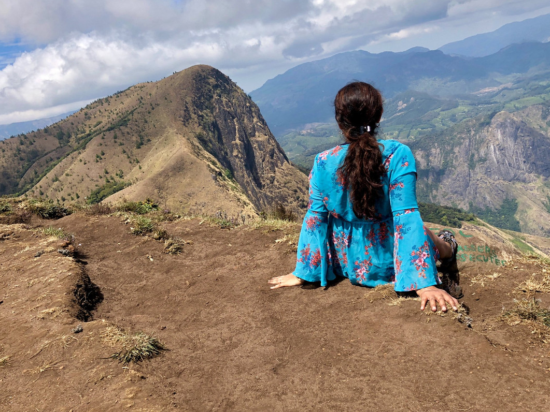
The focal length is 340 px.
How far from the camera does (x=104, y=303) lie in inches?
169

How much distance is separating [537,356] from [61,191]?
2222 inches

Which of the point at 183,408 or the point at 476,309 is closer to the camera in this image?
the point at 183,408

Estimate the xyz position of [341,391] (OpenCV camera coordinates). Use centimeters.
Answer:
(44, 122, 222)

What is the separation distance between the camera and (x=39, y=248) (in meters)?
5.49

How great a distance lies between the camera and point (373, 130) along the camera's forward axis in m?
2.89

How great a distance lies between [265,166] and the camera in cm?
7113

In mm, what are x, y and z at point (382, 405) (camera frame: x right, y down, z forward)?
(649, 1199, 2023)

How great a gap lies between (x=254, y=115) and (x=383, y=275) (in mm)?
79127

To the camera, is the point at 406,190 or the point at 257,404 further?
the point at 406,190

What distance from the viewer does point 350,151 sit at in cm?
284

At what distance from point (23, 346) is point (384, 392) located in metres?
3.15

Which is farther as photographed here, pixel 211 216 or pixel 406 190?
pixel 211 216

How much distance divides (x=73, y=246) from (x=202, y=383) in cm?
459

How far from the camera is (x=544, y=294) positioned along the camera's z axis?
2.96 m

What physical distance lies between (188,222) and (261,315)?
456 centimetres

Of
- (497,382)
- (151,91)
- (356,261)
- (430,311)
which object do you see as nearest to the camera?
(497,382)

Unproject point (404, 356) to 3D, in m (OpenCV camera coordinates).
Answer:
(0.92, 1.07, 2.40)

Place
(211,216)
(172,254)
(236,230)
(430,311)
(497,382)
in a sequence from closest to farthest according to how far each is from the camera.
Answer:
(497,382)
(430,311)
(172,254)
(236,230)
(211,216)

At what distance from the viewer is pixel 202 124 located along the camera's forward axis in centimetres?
6273

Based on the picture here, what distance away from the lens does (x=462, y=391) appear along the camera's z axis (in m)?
2.00

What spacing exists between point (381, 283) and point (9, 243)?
637 cm

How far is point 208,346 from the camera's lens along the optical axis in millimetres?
3085
